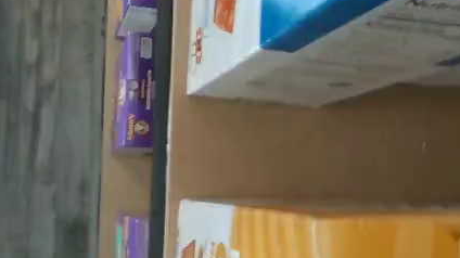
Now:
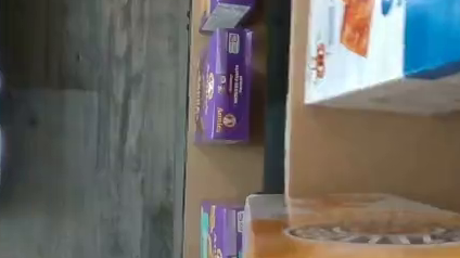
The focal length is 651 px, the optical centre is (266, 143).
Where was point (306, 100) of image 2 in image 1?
[188, 90]
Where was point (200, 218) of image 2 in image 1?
[114, 231]
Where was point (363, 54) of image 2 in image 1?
[230, 31]
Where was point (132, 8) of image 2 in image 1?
[44, 13]
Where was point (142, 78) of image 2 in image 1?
[55, 87]
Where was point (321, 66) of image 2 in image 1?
[199, 51]
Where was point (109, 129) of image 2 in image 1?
[18, 140]
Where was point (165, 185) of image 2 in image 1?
[79, 199]
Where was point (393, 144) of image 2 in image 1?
[282, 137]
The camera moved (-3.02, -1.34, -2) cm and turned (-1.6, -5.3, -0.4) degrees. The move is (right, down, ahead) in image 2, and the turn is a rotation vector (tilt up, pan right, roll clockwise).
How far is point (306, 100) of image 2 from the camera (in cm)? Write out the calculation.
Match in image 1: (188, 90)
Lens distortion: small
Without the rotation = (188, 90) rotated by (1.6, 5.3, 0.4) degrees = (249, 72)
Parallax in x = 249 - 306 = -57 px
Pixels from centre = 249 - 266 = -17 px
Depth = (focal length * move right - pixels from centre * move ahead) / parallax = (651 * (-3.02) - (-17) * (-2)) / (-57) = (-1966.02 - 34) / (-57) = -2000.02 / (-57) = 35.1 cm
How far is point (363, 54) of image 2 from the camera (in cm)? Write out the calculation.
Match in image 1: (230, 31)
Lens distortion: small
Without the rotation = (230, 31) rotated by (1.6, 5.3, 0.4) degrees = (291, 12)
Parallax in x = 291 - 363 = -72 px
Pixels from centre = 291 - 266 = 25 px
Depth = (focal length * move right - pixels from centre * move ahead) / parallax = (651 * (-3.02) - 25 * (-2)) / (-72) = (-1966.02 - (-50)) / (-72) = -1916.02 / (-72) = 26.6 cm
